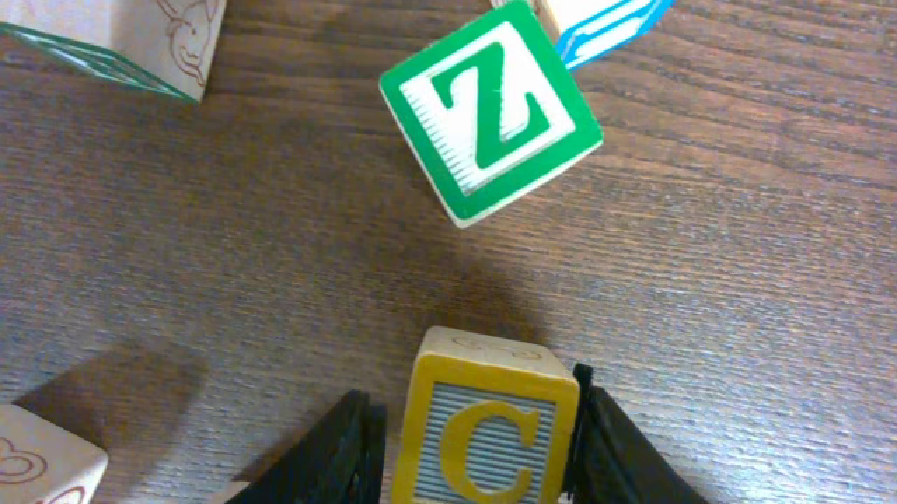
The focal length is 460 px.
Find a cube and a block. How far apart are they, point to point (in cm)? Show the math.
Cube: pixel (51, 462), depth: about 10.2 cm
Block: pixel (494, 392), depth: about 7.7 cm
Offset across the image: about 10.1 cm
Depth offset = 10.2 - 7.7 = 2.5 cm
Distance = sqrt(offset across the image^2 + depth offset^2) = sqrt(10.1^2 + 2.5^2) = 10.4 cm
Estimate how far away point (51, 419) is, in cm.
11.4
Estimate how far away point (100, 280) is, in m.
0.11
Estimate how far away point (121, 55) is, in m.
0.09
